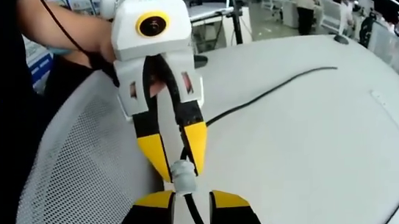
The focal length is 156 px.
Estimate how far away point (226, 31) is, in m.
1.671
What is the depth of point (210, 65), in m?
0.453
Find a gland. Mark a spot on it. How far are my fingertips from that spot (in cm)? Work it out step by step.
Where the fingertips would meet: pixel (190, 187), depth ≈ 12.5 cm
Gland: pixel (183, 176), depth ≈ 12.3 cm
Forward = object depth - fingertip depth = 12.3 - 12.5 = -0.2 cm
Right of the fingertips ≈ -0.6 cm
Down from the fingertips ≈ -1.2 cm
Distance = √(forward² + right² + down²) = √((-0.2)² + (-0.6)² + (-1.2)²) = 1.4 cm
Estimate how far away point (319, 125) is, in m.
0.205
